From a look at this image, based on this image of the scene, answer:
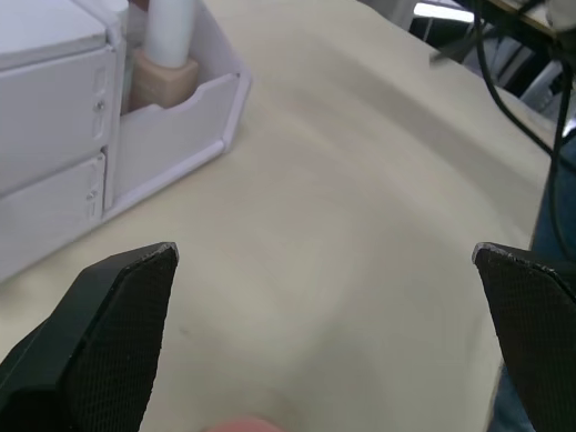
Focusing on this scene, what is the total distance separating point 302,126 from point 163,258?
0.329 metres

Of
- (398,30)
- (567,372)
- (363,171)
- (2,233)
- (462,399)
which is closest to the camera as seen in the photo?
(567,372)

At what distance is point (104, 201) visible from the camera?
23.3cm

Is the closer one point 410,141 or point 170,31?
point 170,31

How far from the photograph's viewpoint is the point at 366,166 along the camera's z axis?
396mm

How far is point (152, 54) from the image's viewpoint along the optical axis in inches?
9.24

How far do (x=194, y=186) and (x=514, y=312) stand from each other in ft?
0.829

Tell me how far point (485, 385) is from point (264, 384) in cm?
14.7

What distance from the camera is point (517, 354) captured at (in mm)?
84

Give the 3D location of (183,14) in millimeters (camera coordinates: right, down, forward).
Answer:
(-55, -106, 229)

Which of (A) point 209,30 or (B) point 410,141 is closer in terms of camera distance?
(A) point 209,30

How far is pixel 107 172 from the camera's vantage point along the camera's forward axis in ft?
0.711

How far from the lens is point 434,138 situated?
1.561ft

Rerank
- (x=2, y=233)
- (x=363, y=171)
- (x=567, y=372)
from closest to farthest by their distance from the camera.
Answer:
(x=567, y=372)
(x=2, y=233)
(x=363, y=171)

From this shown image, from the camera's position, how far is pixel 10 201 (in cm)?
17.3

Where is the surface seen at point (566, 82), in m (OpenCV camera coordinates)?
(0.205, -0.098, 0.320)

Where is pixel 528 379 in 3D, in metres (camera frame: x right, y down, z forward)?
(0.045, 0.030, 0.080)

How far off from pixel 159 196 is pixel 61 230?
0.083 metres

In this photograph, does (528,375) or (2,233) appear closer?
(528,375)

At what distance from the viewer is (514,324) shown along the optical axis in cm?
8.5

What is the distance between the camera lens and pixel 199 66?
284 millimetres

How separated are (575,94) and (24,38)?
0.357 metres
